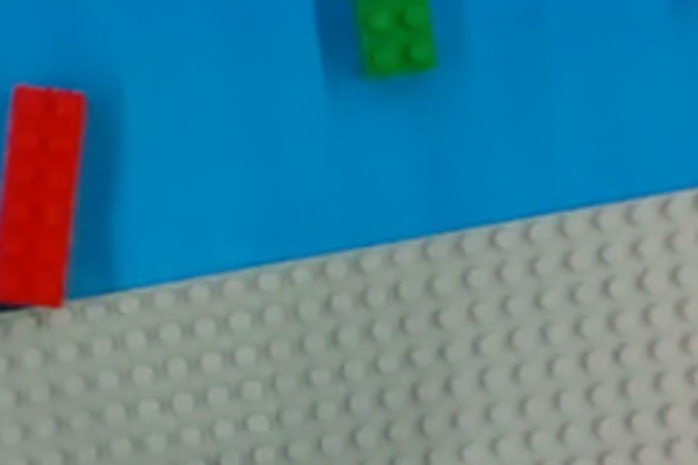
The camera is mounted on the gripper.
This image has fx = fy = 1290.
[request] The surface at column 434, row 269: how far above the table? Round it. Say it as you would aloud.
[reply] Zero centimetres
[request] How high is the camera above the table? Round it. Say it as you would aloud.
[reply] Thirty centimetres
